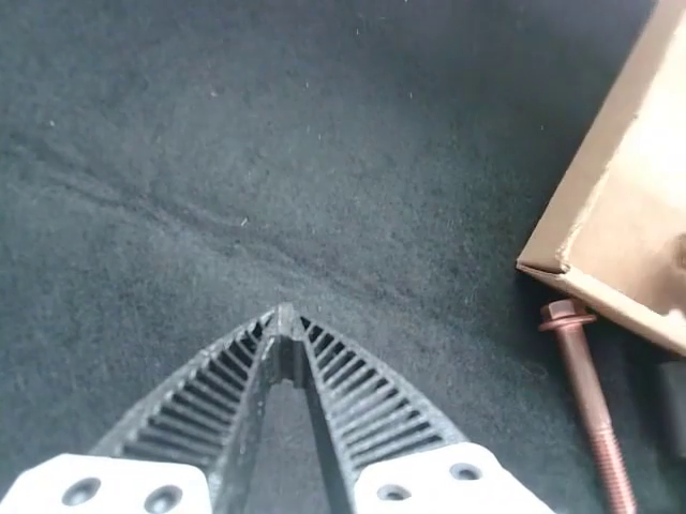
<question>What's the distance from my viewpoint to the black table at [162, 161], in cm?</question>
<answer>17 cm</answer>
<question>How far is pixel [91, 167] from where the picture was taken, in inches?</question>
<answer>6 in</answer>
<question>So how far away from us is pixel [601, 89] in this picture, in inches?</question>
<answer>10 in</answer>
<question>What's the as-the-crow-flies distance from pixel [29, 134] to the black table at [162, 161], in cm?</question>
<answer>4 cm</answer>
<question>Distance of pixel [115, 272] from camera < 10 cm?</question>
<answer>no</answer>
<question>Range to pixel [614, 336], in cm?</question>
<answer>19 cm</answer>
